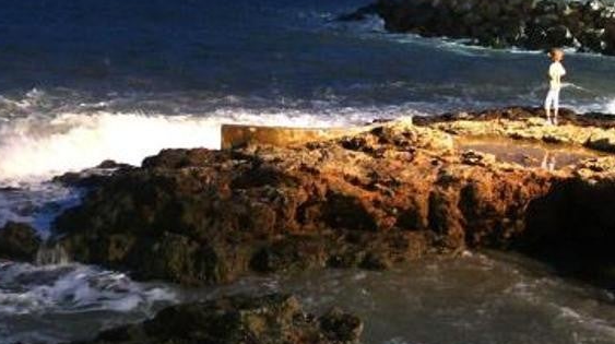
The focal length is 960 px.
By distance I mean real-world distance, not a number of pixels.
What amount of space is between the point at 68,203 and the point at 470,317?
7154 millimetres

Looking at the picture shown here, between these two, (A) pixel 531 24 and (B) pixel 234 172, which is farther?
(A) pixel 531 24

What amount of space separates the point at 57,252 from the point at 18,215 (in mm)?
2354

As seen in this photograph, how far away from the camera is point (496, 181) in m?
12.4

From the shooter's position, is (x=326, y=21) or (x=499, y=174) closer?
(x=499, y=174)

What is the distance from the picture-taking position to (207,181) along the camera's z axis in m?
13.0

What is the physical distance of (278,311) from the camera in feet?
27.0

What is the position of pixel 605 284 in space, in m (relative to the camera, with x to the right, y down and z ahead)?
(3.59, 1.36, 11.54)

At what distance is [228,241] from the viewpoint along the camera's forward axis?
12.2 meters

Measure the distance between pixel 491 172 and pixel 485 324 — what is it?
3.00 metres

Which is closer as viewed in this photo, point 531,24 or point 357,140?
point 357,140

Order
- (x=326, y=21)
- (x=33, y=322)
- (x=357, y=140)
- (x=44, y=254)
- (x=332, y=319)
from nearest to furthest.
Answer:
(x=332, y=319), (x=33, y=322), (x=44, y=254), (x=357, y=140), (x=326, y=21)

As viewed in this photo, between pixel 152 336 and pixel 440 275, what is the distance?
14.6 feet

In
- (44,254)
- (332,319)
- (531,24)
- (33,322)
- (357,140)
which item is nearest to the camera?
(332,319)

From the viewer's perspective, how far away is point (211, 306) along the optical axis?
8.37 meters

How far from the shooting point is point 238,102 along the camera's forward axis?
2604 centimetres

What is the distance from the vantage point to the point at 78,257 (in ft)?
40.4

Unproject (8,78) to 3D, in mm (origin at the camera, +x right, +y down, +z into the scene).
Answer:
(-8721, -2769, 28649)

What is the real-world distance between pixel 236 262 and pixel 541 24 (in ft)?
108

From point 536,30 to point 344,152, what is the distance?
99.0 ft

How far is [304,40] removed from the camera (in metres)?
43.8

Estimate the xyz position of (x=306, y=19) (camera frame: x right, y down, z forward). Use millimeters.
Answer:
(-74, -9723, 60832)

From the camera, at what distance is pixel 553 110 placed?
1642 centimetres
